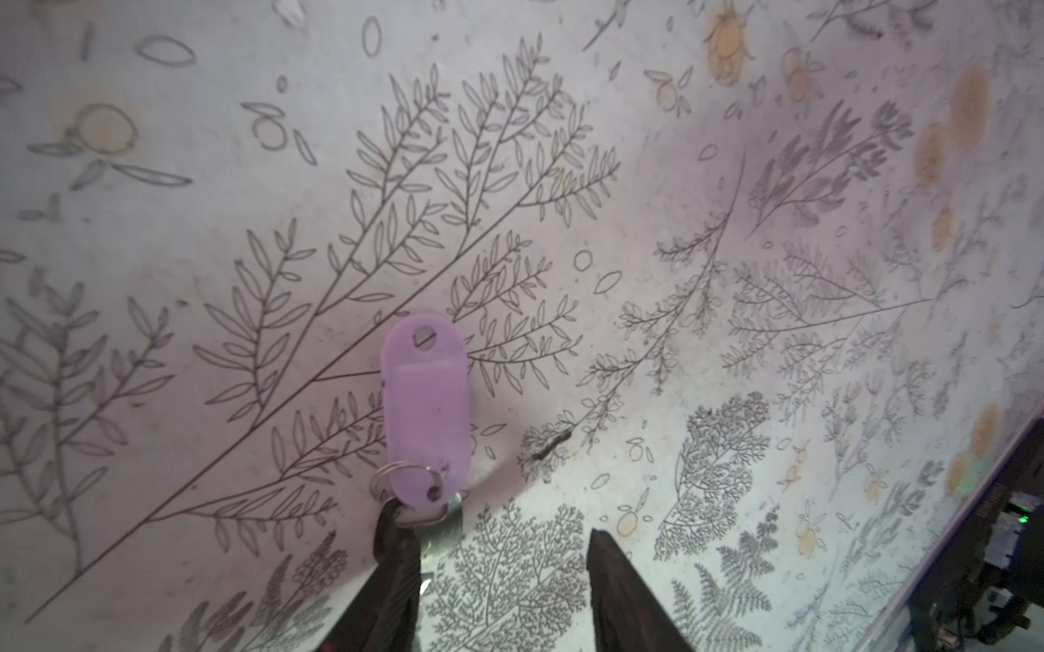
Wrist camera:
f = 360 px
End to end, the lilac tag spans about 0.051 m.
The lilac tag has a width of 0.022 m.
